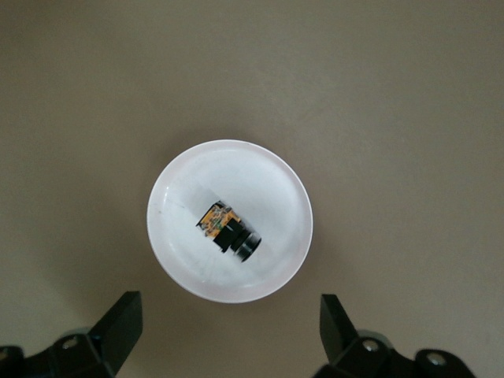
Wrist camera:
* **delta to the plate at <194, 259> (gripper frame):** 58 mm to the left, 45 mm down and 194 mm forward
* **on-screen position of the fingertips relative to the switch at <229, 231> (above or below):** below
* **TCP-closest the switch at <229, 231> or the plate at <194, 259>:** the switch
